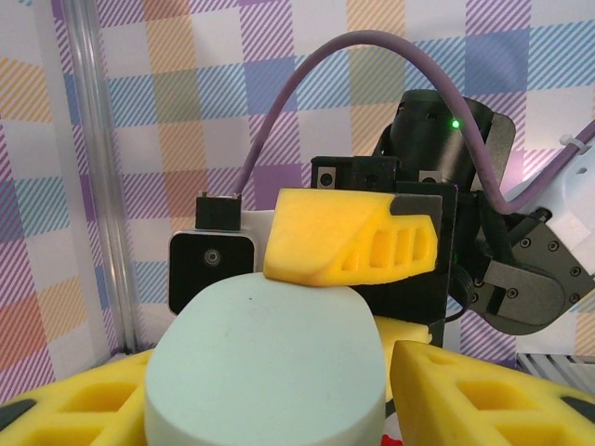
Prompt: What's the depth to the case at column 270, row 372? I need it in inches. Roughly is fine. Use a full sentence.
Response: The case at column 270, row 372 has a depth from the camera of 2 in.

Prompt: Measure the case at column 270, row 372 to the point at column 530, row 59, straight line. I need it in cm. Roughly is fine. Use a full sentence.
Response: The straight-line distance between the case at column 270, row 372 and the point at column 530, row 59 is 66 cm.

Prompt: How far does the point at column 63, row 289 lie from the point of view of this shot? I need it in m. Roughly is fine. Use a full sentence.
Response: The point at column 63, row 289 is at a depth of 0.62 m.

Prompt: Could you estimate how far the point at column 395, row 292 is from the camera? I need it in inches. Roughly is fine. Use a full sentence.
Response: In camera coordinates, the point at column 395, row 292 has a depth of 6 in.

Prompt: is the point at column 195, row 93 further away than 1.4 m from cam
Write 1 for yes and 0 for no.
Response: 0

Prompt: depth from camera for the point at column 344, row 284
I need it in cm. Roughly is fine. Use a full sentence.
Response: Looking through the camera, the point at column 344, row 284 is about 9 cm away.

